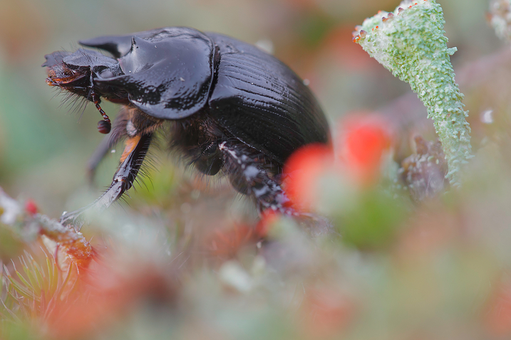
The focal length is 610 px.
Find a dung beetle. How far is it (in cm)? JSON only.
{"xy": [197, 106], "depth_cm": 3.4}
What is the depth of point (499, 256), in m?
0.019
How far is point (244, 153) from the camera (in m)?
0.034
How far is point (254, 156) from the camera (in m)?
0.035
